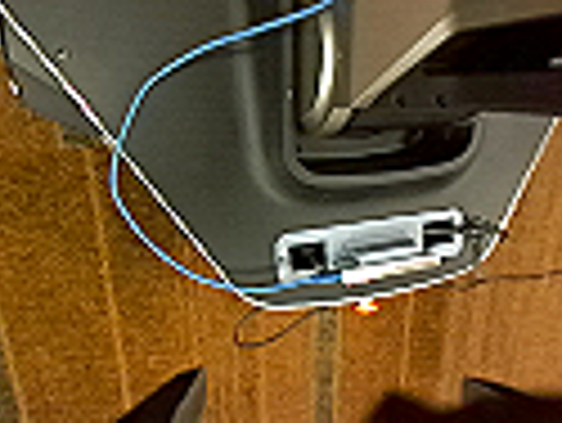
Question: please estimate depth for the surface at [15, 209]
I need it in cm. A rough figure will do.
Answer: approximately 62 cm

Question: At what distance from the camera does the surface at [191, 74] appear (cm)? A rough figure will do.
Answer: approximately 34 cm

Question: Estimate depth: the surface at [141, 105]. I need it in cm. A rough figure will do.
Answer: approximately 34 cm

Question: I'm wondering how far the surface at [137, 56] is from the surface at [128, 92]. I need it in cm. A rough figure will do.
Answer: approximately 3 cm

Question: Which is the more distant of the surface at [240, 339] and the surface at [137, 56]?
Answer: the surface at [240, 339]

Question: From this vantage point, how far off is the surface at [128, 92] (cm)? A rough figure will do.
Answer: approximately 33 cm

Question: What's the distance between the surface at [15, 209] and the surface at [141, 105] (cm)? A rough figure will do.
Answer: approximately 42 cm

